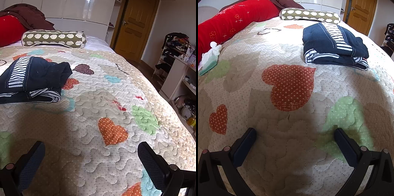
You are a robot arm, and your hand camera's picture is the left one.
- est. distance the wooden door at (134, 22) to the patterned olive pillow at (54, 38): 257.8 centimeters
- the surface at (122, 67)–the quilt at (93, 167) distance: 42.5 centimeters
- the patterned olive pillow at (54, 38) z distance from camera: 58.3 centimeters
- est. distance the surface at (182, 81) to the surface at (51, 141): 162.0 centimeters
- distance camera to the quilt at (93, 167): 14.0 centimeters
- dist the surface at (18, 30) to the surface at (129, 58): 280.3 centimeters
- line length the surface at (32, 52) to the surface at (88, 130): 47.7 centimeters
